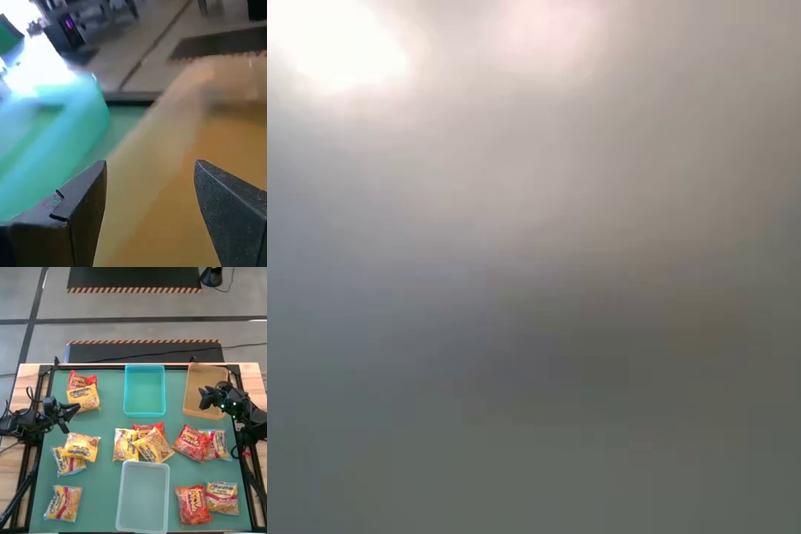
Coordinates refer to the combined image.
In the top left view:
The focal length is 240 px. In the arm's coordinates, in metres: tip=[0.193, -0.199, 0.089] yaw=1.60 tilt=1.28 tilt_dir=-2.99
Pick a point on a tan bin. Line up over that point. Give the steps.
Tan bin: pixel (254, 148)
Spot straight below the gripper: (199, 260)
Error right in the picture ≈ 0.065 m
Error up in the picture ≈ 0.081 m
Picture right, in the arm's axes = (cos(yaw), sin(yaw)) = (cos(1.60), sin(1.60)) = (-0.029, 1.000)
Picture up, in the arm's axes = (-sin(yaw), cos(yaw)) = (-1.000, -0.029)
Move = error right · picture right + error up · picture up = 0.065 · (-0.029, 1.000) + 0.081 · (-1.000, -0.029) = (-0.083, 0.063) m
New position = tip + move = (0.193, -0.199) + (-0.083, 0.063) = (0.110, -0.136) m
Distance to move = √((-0.083)² + 0.063²) = 0.104 m
Lined up to begin with (within 0.02 m)? 0.104 ≥ 0.02, so no
